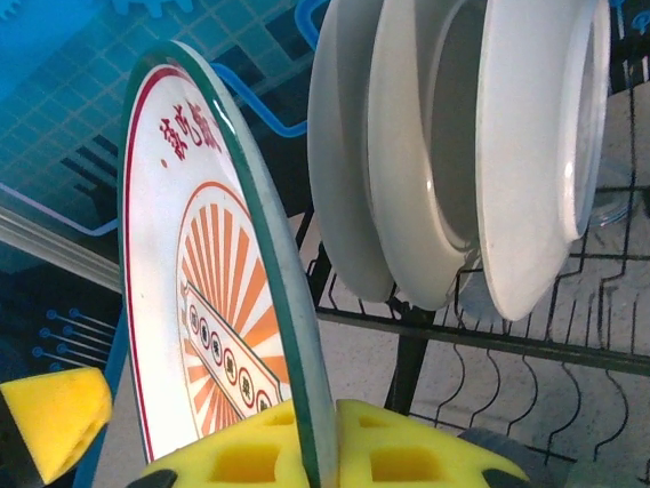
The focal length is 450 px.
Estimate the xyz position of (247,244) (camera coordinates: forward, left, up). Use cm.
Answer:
(12.7, 2.2, 0.0)

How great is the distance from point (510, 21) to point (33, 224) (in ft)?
2.967

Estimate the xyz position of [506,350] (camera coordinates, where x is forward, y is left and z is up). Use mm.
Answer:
(241, -98, -58)

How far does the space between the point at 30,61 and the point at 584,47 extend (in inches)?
23.88

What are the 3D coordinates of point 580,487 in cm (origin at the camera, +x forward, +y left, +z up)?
(26.9, -15.7, -14.9)

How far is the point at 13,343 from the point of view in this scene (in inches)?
30.22

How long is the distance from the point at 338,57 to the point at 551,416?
37.2 cm

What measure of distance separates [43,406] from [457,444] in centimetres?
23.1

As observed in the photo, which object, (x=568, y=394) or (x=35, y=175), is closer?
(x=568, y=394)

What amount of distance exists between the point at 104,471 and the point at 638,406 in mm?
774

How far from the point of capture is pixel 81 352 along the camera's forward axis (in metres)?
0.864

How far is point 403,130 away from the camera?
187mm

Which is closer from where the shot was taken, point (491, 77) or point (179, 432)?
point (491, 77)

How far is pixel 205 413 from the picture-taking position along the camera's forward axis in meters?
0.188

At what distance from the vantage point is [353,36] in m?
0.207

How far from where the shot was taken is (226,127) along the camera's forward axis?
8.0cm

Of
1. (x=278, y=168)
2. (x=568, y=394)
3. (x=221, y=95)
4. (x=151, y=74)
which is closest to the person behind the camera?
(x=221, y=95)

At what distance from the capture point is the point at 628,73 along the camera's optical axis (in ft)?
1.708

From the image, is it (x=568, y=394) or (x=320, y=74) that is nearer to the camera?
(x=320, y=74)

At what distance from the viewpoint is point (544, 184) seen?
0.178 m

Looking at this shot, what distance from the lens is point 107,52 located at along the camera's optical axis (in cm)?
52.9

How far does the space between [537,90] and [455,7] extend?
0.237ft

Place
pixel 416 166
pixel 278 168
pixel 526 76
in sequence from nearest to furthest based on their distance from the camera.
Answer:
1. pixel 526 76
2. pixel 416 166
3. pixel 278 168
